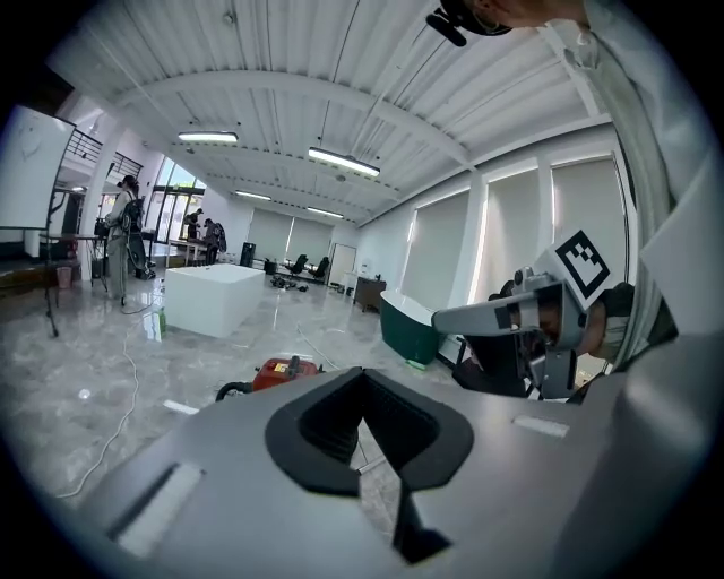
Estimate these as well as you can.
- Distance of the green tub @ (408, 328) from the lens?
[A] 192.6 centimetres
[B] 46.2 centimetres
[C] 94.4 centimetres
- A
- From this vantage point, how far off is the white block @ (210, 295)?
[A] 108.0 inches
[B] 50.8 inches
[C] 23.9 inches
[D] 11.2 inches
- B
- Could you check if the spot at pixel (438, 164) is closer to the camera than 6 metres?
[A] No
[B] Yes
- B
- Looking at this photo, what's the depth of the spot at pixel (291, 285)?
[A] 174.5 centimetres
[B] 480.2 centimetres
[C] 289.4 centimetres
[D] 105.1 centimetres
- B
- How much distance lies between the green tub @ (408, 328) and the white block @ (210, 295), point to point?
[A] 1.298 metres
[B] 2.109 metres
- B
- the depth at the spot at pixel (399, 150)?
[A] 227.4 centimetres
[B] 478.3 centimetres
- A
